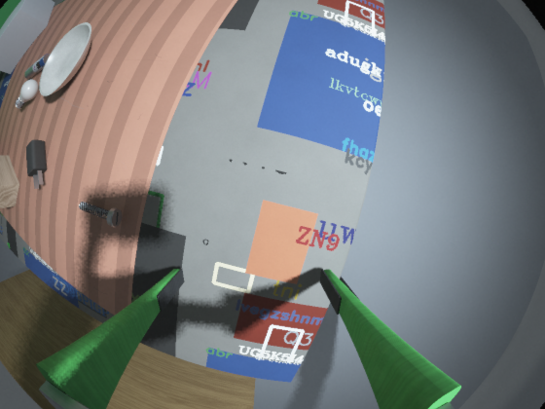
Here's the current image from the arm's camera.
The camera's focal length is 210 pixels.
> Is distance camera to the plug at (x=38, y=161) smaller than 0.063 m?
no
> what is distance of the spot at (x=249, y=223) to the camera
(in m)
0.145 m
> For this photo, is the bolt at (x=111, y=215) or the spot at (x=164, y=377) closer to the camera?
the bolt at (x=111, y=215)
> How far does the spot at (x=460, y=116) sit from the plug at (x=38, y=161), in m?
1.673 m
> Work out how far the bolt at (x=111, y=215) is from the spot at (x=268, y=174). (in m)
0.124 m
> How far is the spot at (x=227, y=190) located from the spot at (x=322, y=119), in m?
0.085 m
